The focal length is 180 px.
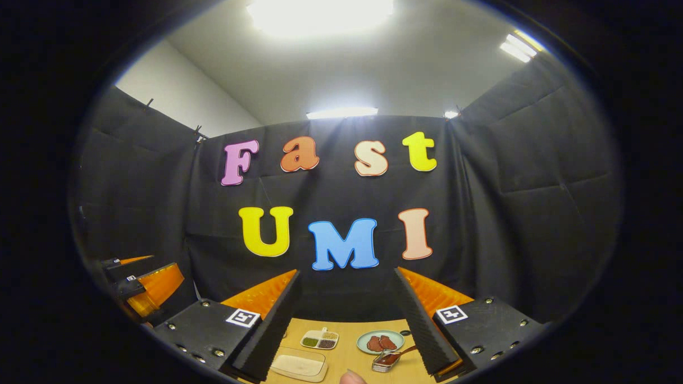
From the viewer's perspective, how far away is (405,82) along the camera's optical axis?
2070 millimetres

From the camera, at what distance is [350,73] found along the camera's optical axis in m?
1.97

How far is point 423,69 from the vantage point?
68.04 inches

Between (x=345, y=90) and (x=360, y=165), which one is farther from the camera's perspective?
(x=345, y=90)

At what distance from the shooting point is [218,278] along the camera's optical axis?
2.630 ft

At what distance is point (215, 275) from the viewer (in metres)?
0.80

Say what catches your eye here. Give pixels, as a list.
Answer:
- spoon (388, 361)

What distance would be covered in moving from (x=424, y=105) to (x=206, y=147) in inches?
125.26

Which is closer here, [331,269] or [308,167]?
[331,269]

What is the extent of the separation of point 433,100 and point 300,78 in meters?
2.15

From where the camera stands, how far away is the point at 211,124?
1880 mm

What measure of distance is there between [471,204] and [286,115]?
324.0cm

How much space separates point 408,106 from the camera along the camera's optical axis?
2652 millimetres

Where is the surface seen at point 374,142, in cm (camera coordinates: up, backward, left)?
(33.1, -102.4, -19.3)

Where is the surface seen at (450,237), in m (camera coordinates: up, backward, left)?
(-0.279, -0.823, -0.593)

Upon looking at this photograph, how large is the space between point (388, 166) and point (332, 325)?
41.13 inches

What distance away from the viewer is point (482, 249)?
0.66 metres
